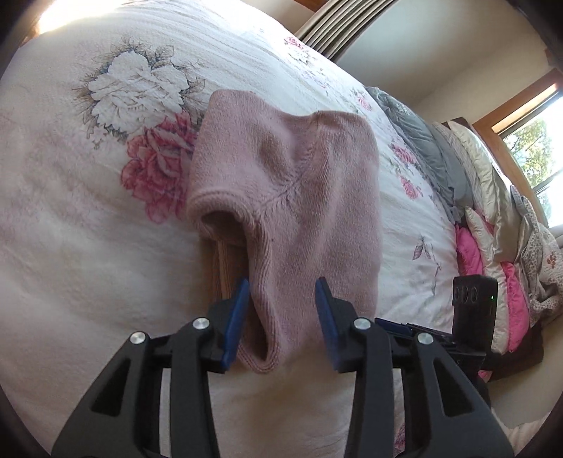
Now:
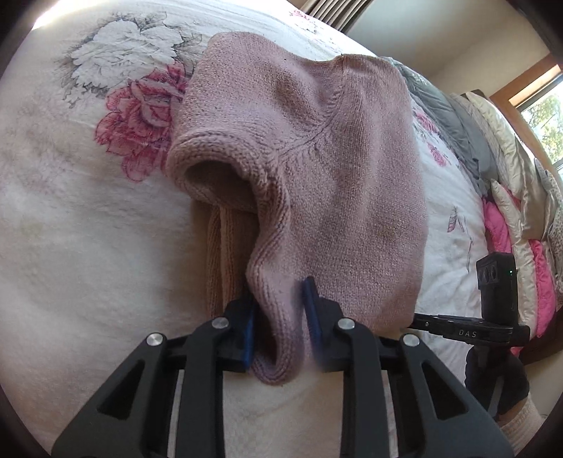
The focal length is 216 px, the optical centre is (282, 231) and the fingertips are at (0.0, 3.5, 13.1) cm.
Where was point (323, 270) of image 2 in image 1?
[289, 291]
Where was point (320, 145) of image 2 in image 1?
[290, 197]
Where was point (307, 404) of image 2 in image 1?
[280, 396]
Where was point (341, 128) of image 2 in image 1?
[308, 182]
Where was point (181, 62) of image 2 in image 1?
[188, 112]
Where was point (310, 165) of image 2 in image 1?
[281, 212]
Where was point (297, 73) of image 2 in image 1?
[279, 133]
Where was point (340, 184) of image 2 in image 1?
[303, 227]
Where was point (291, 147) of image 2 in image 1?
[269, 199]
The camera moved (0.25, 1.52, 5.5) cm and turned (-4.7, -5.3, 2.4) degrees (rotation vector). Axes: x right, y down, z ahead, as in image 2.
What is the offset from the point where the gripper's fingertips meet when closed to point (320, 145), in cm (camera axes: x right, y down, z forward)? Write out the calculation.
In image 1: (290, 197)
Lens distortion: too large to triangulate
Estimated depth ≈ 13.5 cm
Right of the camera ≈ 2.5 cm
Down from the camera ≈ -5.7 cm
From the fingertips = (right, down, depth) - fingertips = (2.5, -5.7, 13.5) - (0.0, 3.5, 13.1) = (2.5, -9.2, 0.4) cm
Would the fingertips close on that exact spot? no
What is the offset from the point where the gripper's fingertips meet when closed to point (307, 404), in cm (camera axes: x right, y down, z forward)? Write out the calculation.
In image 1: (280, 396)
Lens distortion: significant, but it mostly cancels in the depth
With the camera's turn undone = (280, 396) rotated by (4.7, 5.3, -2.4) degrees = (306, 370)
Disparity in y = 370 - 404 = -34 px
Pixels from centre = 370 - 231 = 139 px
Depth = (focal length · move down - pixels from centre · move ahead) / disparity = (216 · 1.52 - 139 · 5.5) / (-34) = (328.32 - 764.5) / (-34) = -436.18 / (-34) = 12.8 cm
Right of the camera ≈ 2.0 cm
Down from the camera ≈ 13.6 cm
From the fingertips = (right, down, depth) - fingertips = (2.0, 13.6, 12.8) - (0.0, 3.5, 13.1) = (2.0, 10.1, -0.3) cm
Would the fingertips close on that exact spot? no
